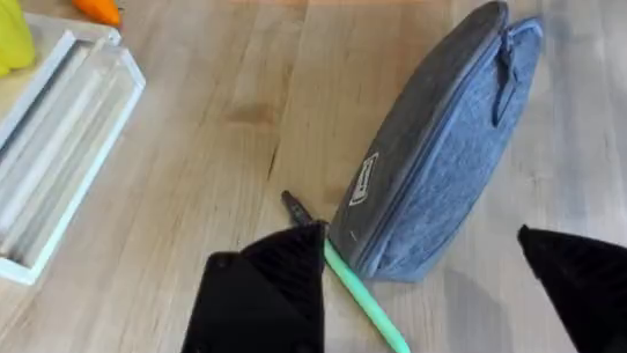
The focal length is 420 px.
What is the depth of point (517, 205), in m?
0.33
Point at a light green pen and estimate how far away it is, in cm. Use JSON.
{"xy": [299, 213], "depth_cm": 31.6}
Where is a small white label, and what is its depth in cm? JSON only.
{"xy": [360, 192], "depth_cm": 28.0}
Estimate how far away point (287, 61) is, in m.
0.38
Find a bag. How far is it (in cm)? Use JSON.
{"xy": [444, 131], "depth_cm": 24.4}
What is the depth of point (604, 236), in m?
0.32
